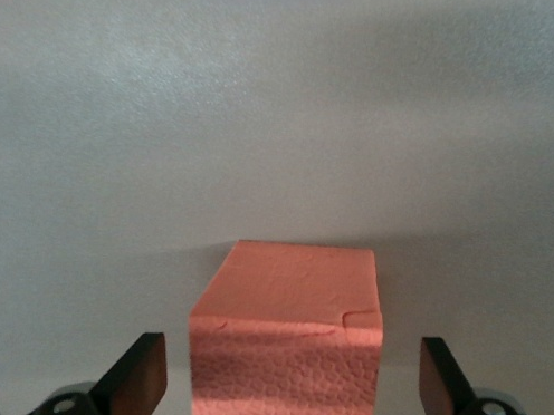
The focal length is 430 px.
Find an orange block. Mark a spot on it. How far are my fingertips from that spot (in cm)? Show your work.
Where the fingertips would meet: pixel (293, 359), depth ≈ 16.4 cm
Orange block: pixel (286, 324), depth ≈ 13.2 cm
Ahead = object depth - fingertip depth = 13.2 - 16.4 = -3.2 cm
Right of the fingertips ≈ 0.0 cm
Down from the fingertips ≈ -2.3 cm
Straight-line distance = √(ahead² + right² + down²) = √((-3.2)² + 0.0² + (-2.3)²) = 3.9 cm
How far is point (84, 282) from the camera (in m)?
0.20
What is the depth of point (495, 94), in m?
0.16
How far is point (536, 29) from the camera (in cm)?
15.7
